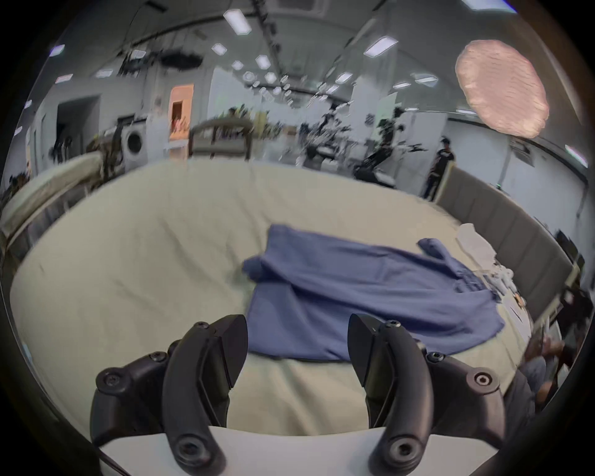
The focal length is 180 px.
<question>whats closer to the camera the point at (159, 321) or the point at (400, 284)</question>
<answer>the point at (159, 321)</answer>
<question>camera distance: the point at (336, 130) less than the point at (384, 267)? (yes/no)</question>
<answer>no</answer>
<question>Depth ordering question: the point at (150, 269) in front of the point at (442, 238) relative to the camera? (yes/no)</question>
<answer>yes</answer>
